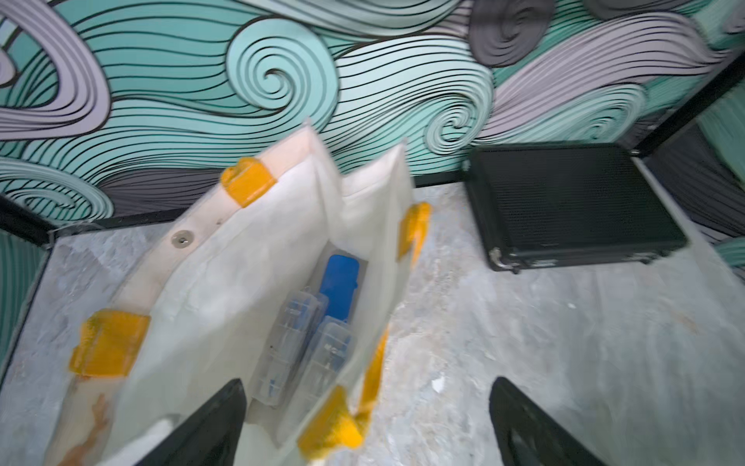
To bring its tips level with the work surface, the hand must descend 28 centimetres.
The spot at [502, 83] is 15 centimetres above the work surface.
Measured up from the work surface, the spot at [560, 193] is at 7 centimetres.
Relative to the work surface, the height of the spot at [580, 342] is 0 centimetres.
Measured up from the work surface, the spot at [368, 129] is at 10 centimetres.
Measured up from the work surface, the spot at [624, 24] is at 22 centimetres.
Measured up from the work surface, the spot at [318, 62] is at 20 centimetres.
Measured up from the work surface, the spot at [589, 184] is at 7 centimetres.
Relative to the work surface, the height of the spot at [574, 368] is 0 centimetres.
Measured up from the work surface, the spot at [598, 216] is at 7 centimetres.
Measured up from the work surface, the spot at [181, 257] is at 19 centimetres.
